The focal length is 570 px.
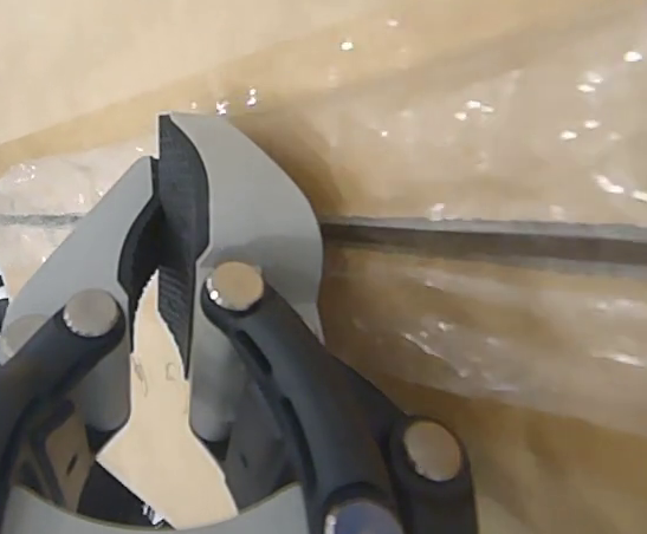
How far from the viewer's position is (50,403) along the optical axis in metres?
0.075

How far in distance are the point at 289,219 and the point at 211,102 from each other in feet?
0.119

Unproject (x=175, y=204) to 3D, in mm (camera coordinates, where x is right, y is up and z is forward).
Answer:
(-28, 10, 105)

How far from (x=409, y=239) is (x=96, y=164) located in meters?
0.108

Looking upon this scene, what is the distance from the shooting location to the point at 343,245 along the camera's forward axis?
10.9 centimetres

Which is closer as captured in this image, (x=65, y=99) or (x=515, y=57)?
(x=515, y=57)

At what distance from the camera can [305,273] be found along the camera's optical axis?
0.098 m

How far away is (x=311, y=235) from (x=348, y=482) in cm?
4.1

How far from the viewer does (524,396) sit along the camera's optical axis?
96 mm

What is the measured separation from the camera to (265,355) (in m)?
0.082

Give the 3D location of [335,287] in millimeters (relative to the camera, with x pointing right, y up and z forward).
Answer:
(1, -5, 115)

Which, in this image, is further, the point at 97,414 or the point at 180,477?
the point at 180,477

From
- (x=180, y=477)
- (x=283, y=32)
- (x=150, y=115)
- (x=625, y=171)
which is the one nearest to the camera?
(x=625, y=171)

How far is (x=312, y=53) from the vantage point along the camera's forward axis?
0.308ft

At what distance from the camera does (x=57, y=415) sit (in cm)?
7.7

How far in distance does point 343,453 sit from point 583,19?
56 mm

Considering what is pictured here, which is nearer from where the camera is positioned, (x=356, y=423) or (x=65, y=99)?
(x=356, y=423)

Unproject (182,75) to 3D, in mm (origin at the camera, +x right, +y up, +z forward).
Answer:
(-31, 40, 119)

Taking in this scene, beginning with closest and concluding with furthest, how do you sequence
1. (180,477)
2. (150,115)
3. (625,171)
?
(625,171) < (150,115) < (180,477)

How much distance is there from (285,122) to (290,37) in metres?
0.016

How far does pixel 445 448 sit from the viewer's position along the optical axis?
3.16 inches

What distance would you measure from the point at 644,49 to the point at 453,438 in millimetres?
50

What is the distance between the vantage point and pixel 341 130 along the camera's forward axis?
0.098 m
